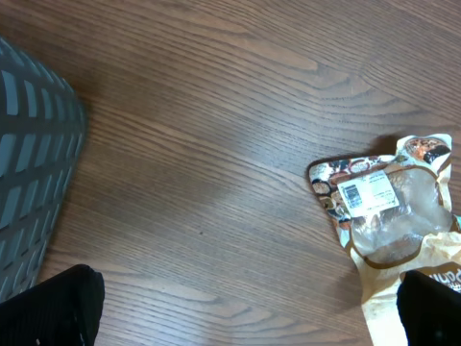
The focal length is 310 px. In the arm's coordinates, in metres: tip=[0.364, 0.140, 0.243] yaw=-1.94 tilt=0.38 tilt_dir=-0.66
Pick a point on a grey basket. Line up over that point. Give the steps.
Grey basket: at (12, 119)
Where the gripper would land: (222, 183)
Gap right in the picture ≈ -0.114 m
Gap up in the picture ≈ 0.054 m
Picture right, in the arm's axes = (cos(yaw), sin(yaw)) = (cos(-1.94), sin(-1.94)) = (-0.361, -0.933)
Picture up, in the arm's axes = (-sin(yaw), cos(yaw)) = (0.933, -0.361)
Move = gap right × picture right + gap up × picture up = -0.114 × (-0.361, -0.933) + 0.054 × (0.933, -0.361) = (0.092, 0.087) m
Goal = tip + move = (0.364, 0.140) + (0.092, 0.087) = (0.456, 0.227) m
Distance to move = √(0.092² + 0.087²) = 0.127 m
Lined up before the move (within 0.02 m)? 0.127 ≥ 0.02, so no
